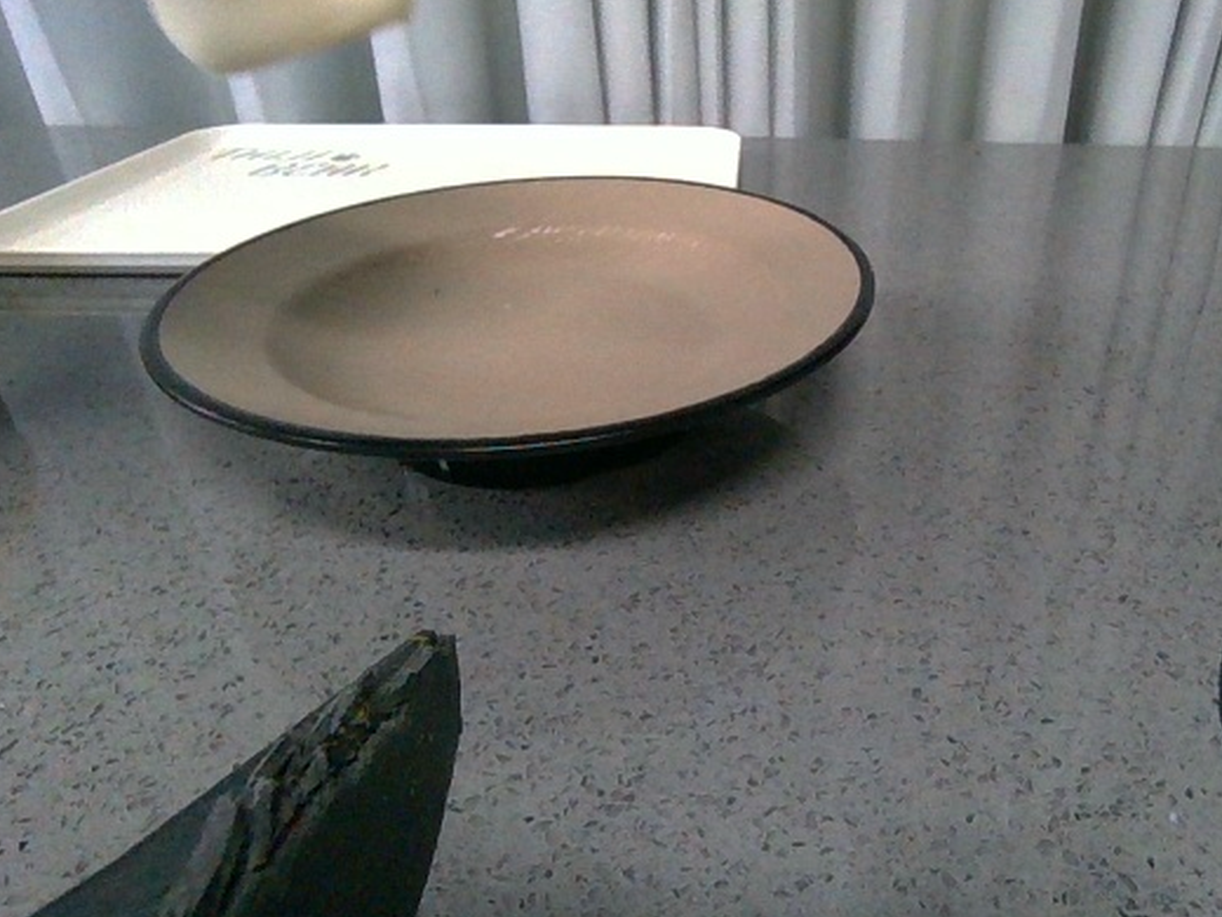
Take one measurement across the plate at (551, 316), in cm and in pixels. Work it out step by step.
Physical size ~ 21.2 cm
Opposite edges: (141, 347), (872, 292)
Size in the image = sqrt((872 - 141)**2 + (347 - 292)**2) = 733 px
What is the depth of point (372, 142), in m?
0.655
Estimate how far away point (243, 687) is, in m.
0.212
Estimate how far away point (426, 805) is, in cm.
9.1
